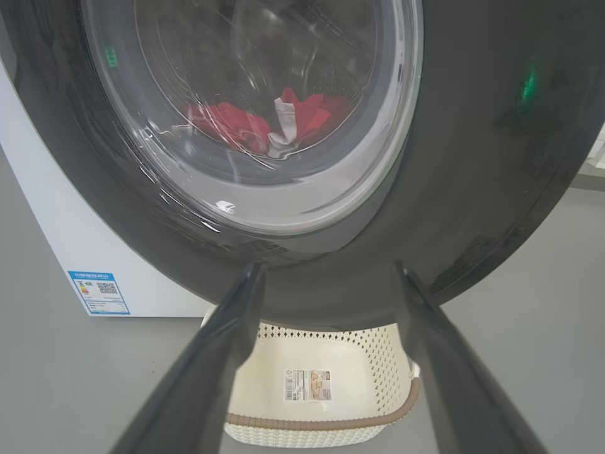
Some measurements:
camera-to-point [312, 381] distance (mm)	509
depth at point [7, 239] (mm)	712
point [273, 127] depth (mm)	448
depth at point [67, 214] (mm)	423
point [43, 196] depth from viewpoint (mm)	407
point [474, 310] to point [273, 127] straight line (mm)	593
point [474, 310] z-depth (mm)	668
